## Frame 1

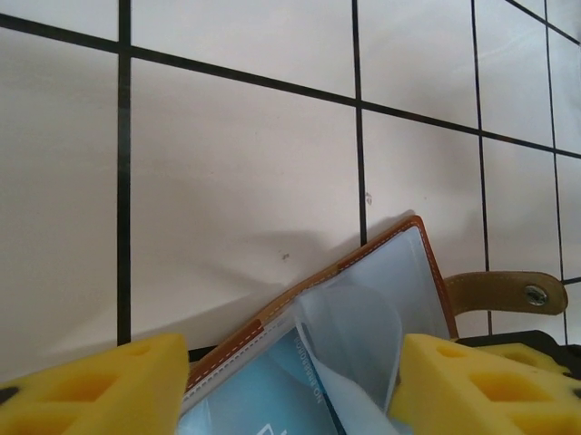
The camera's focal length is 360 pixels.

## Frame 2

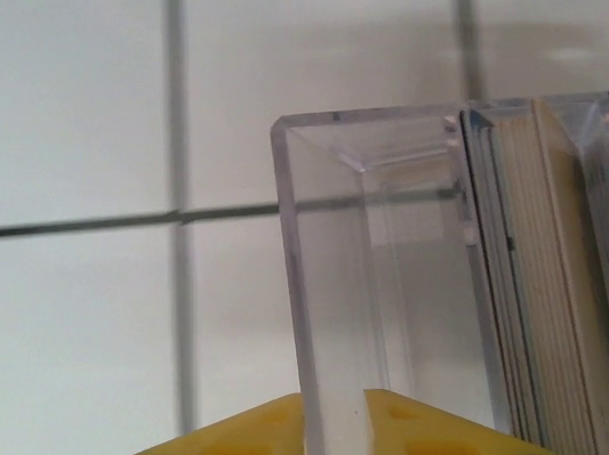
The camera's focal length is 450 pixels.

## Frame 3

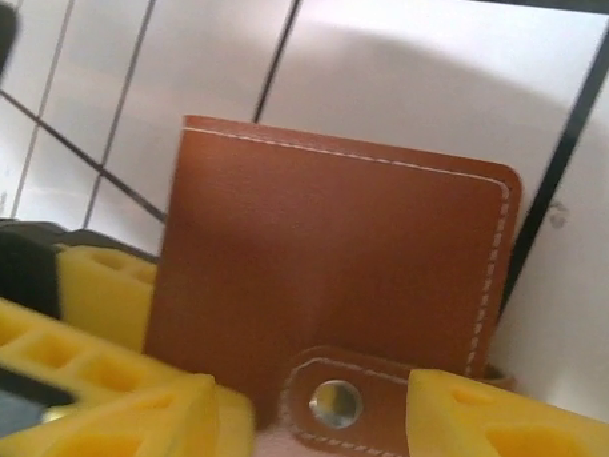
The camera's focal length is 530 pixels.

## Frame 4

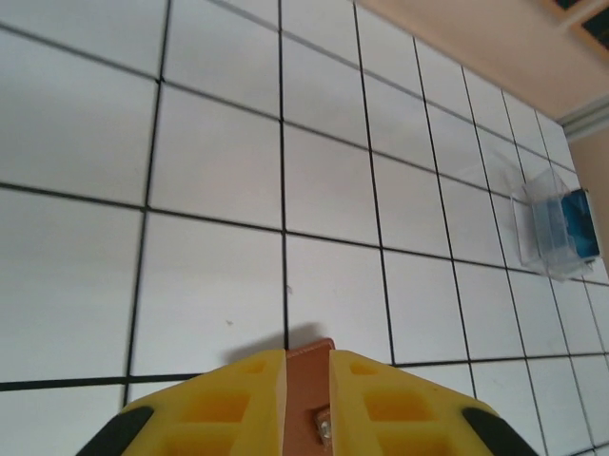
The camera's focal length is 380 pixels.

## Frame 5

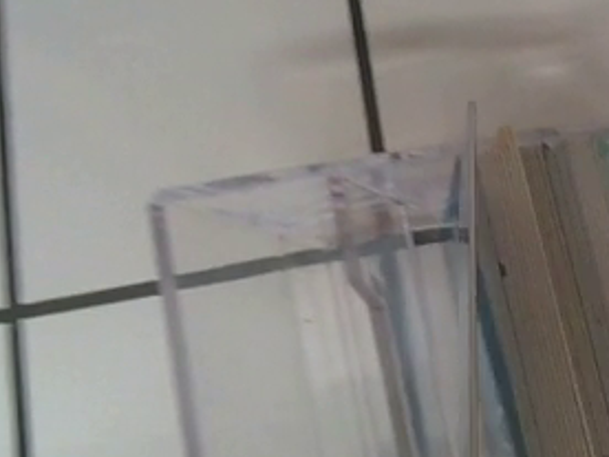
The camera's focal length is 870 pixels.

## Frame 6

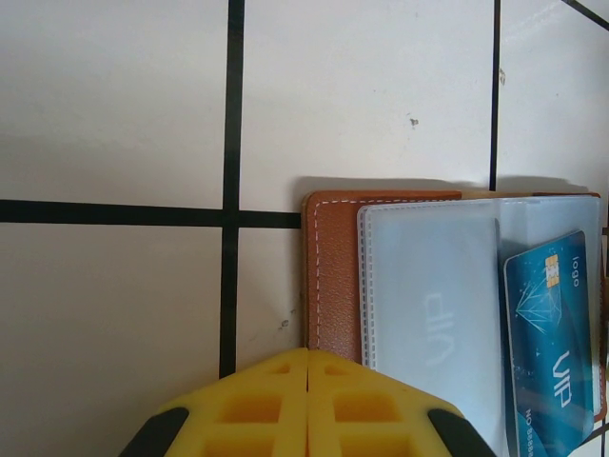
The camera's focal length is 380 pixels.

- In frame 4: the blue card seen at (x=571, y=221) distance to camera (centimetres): 45.4
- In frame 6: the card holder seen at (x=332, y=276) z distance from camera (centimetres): 9.3
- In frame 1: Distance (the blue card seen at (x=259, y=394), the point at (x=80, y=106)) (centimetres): 10.8
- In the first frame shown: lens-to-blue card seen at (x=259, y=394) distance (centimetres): 12.1
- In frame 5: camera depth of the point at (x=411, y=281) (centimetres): 21.7
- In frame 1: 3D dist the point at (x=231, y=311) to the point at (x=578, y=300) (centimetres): 29.1
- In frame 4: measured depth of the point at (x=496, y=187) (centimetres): 48.4
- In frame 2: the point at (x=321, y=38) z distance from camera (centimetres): 15.4
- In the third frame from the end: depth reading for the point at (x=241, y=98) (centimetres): 30.2
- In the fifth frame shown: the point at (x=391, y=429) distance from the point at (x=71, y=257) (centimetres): 9.5
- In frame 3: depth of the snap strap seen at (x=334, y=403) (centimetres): 10.6
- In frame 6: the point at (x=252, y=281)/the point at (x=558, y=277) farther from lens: point at (x=558, y=277)
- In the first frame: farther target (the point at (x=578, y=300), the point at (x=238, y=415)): point at (x=578, y=300)
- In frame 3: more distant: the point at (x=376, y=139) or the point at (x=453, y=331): point at (x=376, y=139)
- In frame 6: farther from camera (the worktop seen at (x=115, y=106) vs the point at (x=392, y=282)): point at (x=392, y=282)
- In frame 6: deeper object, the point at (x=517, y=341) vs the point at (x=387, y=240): point at (x=517, y=341)
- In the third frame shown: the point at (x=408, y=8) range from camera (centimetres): 14.0
